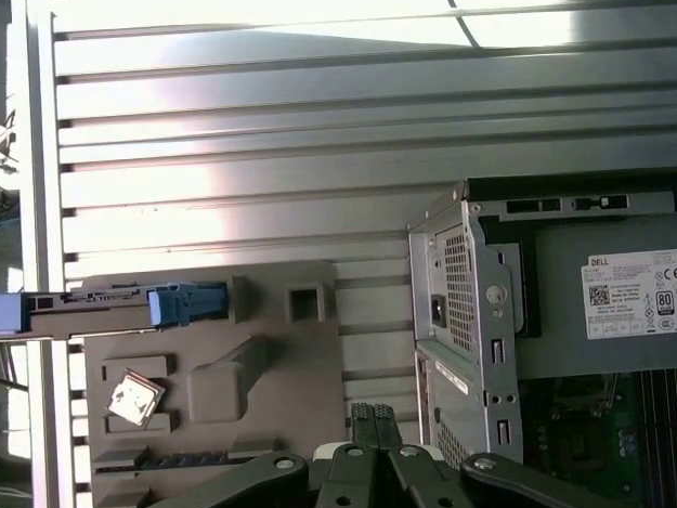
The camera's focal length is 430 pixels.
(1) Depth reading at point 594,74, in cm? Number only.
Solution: 38.6
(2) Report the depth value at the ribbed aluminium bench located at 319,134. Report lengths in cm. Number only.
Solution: 38.1
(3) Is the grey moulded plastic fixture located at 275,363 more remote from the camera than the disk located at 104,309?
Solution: Yes.
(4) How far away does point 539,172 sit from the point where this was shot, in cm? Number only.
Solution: 38.0
